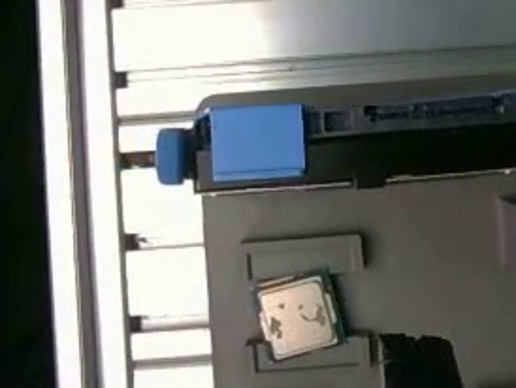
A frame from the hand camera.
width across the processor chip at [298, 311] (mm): 34
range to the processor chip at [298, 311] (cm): 34
